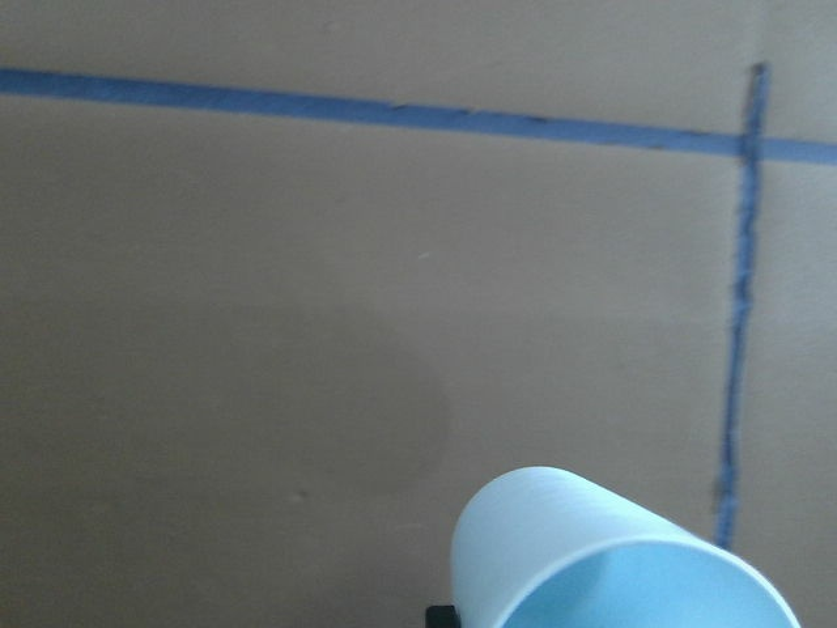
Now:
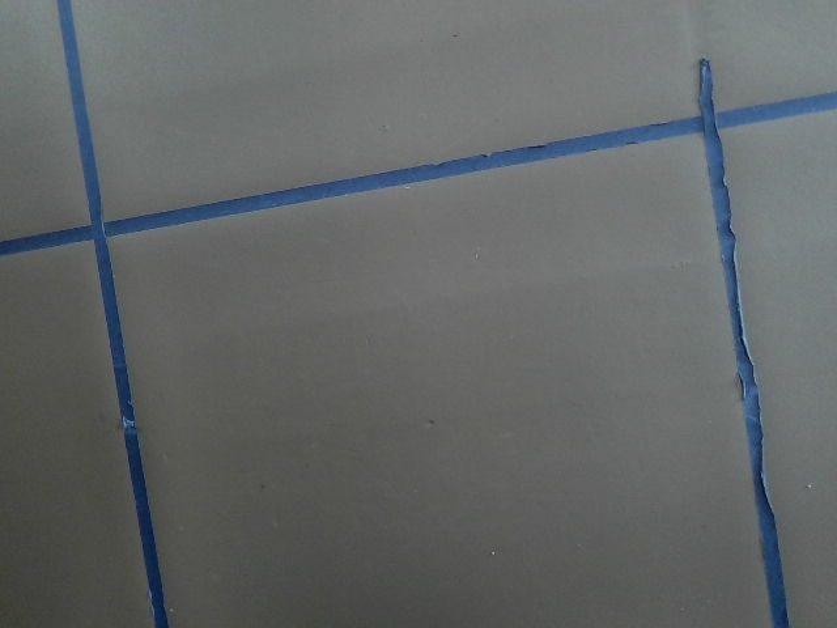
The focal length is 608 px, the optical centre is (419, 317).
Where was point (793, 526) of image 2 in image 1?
out of view
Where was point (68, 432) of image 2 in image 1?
out of view
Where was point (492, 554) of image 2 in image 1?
out of view
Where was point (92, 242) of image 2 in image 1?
out of view
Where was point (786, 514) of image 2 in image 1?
out of view
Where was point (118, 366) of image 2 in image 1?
out of view
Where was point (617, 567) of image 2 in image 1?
out of view
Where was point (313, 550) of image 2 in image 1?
out of view
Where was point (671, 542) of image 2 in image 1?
out of view
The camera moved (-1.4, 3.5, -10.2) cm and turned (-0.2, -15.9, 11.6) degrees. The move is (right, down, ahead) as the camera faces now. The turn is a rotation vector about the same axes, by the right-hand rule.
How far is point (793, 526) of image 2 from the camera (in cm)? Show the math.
In image 1: out of view, so can't triangulate
Depth by eye ≈ 36.7 cm
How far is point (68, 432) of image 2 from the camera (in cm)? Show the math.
In image 1: out of view, so can't triangulate
Depth by eye ≈ 42.6 cm
